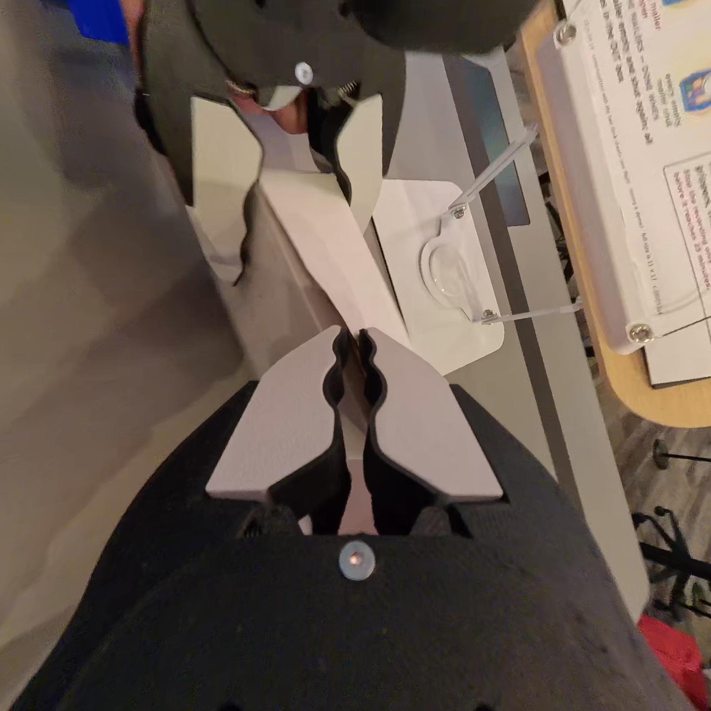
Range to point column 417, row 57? 38.8 centimeters.
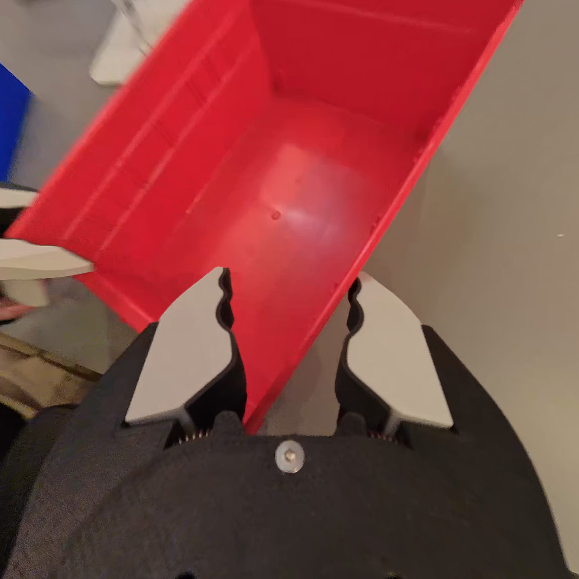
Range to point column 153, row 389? 6.5 centimeters.
